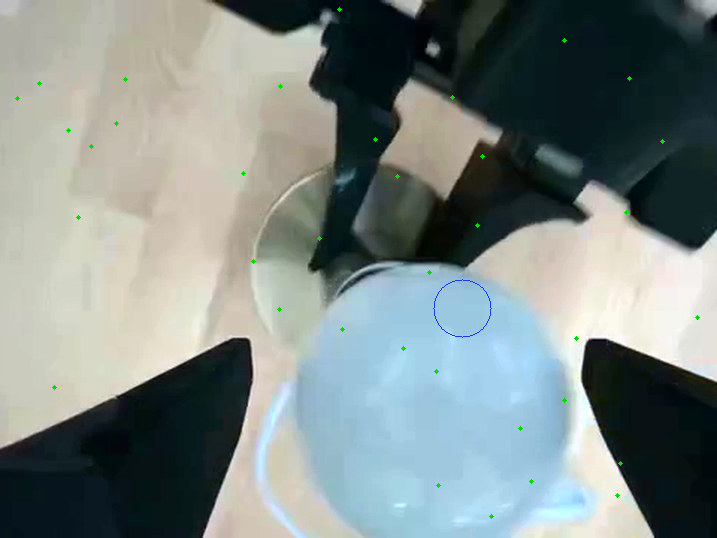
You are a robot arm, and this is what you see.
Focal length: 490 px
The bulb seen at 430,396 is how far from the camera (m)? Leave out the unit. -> 0.089
